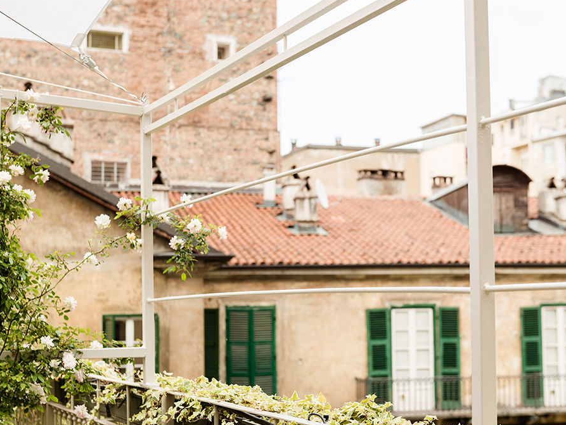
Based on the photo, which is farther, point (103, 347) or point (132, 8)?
point (132, 8)

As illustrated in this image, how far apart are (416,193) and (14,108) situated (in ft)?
95.1

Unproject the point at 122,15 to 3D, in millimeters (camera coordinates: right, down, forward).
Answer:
(-3736, -4569, 18099)

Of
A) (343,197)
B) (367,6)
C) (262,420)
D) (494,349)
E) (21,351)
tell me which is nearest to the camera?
(494,349)

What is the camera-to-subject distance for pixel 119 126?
17633 mm

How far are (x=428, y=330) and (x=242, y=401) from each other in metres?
12.2

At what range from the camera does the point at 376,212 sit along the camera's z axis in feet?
51.6

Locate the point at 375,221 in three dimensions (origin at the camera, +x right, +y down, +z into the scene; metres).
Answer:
(1.82, 0.18, 15.14)

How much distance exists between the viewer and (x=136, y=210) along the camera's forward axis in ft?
10.7

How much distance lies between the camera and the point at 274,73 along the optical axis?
18.9 metres

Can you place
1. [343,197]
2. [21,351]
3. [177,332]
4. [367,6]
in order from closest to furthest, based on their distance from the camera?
[367,6]
[21,351]
[177,332]
[343,197]

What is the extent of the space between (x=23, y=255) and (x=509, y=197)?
1411 centimetres

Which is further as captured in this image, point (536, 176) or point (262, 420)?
point (536, 176)

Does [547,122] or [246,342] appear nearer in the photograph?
[246,342]

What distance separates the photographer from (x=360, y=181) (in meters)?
19.4

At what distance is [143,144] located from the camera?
3.31 m

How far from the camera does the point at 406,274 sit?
1355cm

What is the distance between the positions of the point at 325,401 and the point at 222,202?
1269cm

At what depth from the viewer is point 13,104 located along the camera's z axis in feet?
10.8

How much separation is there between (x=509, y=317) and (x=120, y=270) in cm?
738

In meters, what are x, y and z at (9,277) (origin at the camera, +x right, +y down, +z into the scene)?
(-1.10, 0.26, 3.13)

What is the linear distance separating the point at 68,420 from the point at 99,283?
8131 mm

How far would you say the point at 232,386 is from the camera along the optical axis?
8.62 feet
